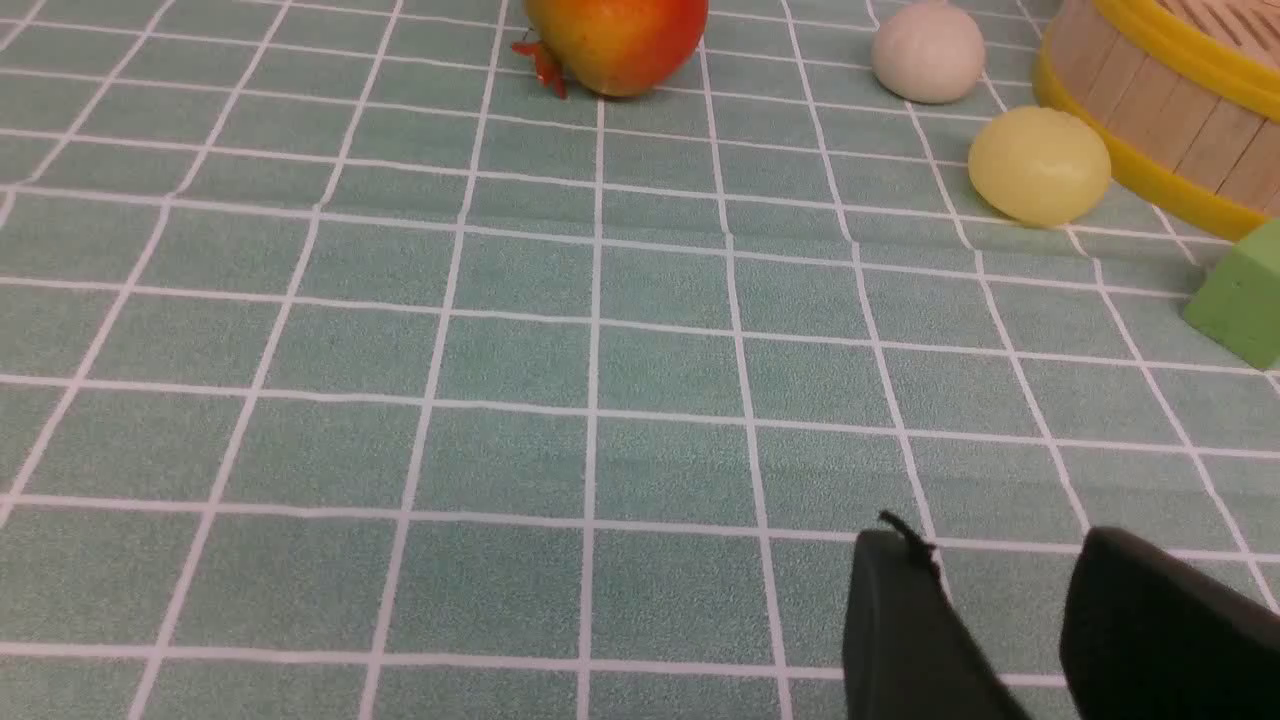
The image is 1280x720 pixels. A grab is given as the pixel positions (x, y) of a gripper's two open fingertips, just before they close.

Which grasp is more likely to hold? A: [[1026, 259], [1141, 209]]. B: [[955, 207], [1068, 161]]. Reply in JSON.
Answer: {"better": "B", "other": "slips"}

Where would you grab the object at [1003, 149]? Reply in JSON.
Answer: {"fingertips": [[939, 152], [1116, 226]]}

